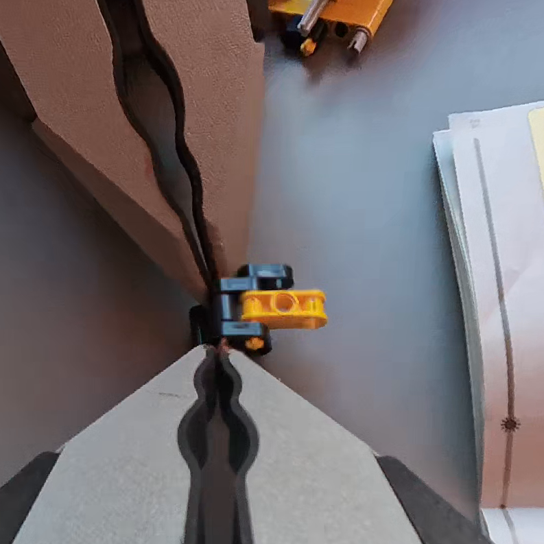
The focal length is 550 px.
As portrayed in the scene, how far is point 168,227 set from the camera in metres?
0.147

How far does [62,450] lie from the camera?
0.089 meters

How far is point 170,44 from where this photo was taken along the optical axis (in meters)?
0.146

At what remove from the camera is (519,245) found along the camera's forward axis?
15.0 centimetres

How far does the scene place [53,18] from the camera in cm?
14.1

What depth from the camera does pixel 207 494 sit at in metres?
0.145

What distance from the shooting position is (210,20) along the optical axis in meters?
0.147

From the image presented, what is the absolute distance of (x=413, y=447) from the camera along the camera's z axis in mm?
146

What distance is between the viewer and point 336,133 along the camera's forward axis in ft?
0.678
